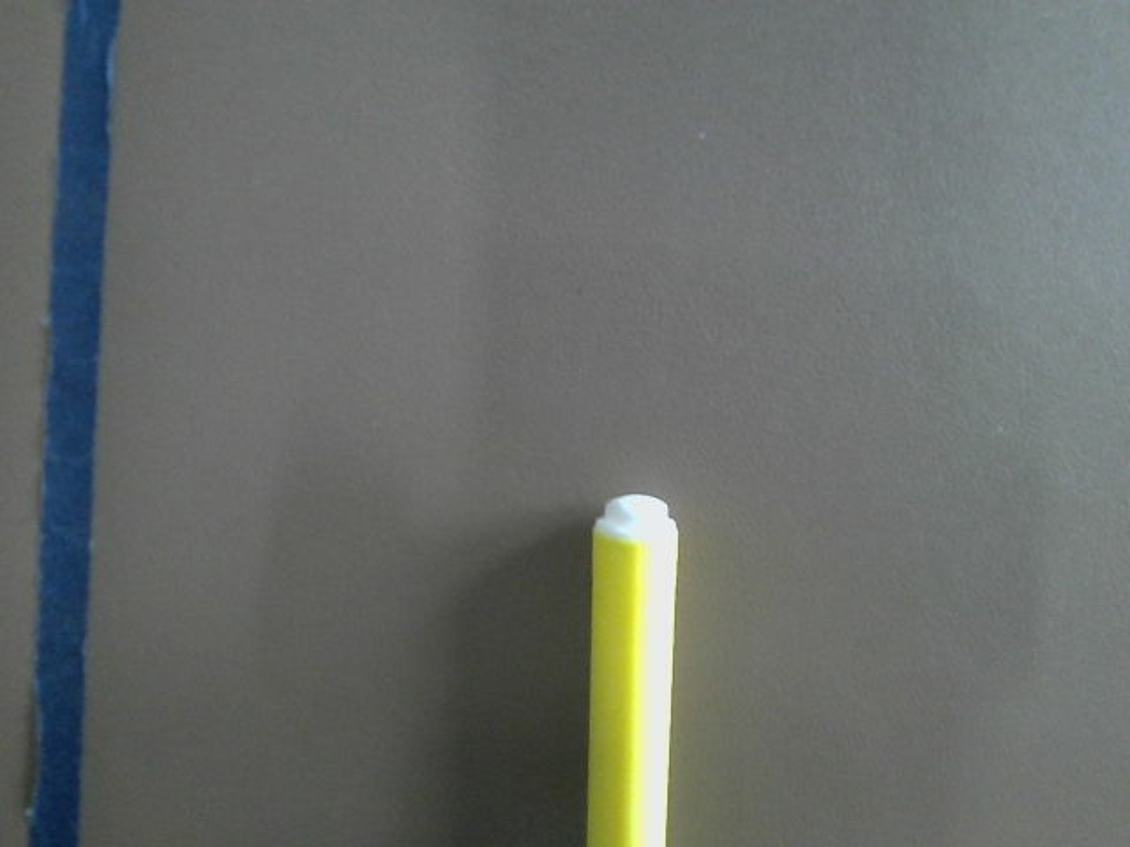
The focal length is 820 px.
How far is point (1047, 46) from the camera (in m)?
0.158
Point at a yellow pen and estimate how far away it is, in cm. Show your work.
Position in the image: (632, 537)
Edges: (590, 669), (671, 671)
Apparent span = sqrt((671 - 590)^2 + (671 - 669)^2) = 81 px
True span: about 1.6 cm
Depth = focal length * true span / apparent span = 820 * 1.6 / 81 = 16.2 cm
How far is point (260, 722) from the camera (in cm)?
16.4
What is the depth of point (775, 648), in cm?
16.6
